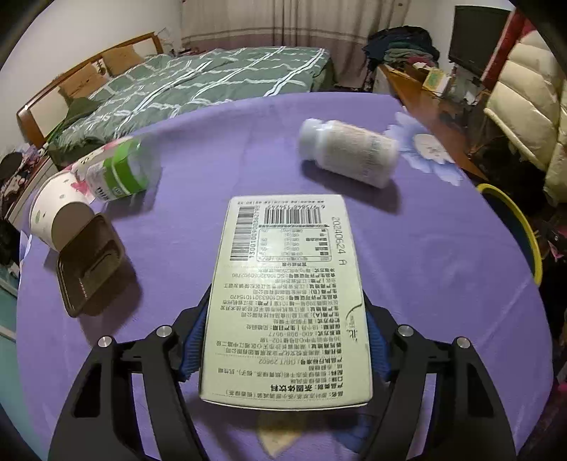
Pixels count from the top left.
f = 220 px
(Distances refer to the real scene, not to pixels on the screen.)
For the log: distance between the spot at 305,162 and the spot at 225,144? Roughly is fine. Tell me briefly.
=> Best guess: 9 centimeters.
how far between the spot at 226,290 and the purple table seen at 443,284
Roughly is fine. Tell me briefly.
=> About 16 centimeters, straight-line.
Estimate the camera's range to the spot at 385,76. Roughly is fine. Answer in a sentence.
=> It's roughly 118 centimeters from the lens.
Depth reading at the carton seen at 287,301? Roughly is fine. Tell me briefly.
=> Looks like 9 centimeters.
